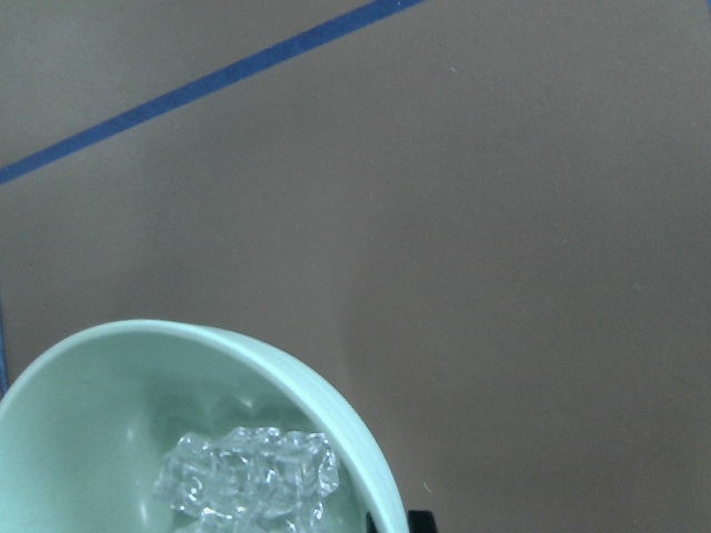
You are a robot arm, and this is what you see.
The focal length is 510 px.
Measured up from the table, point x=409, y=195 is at 0 cm.
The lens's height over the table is 22 cm.
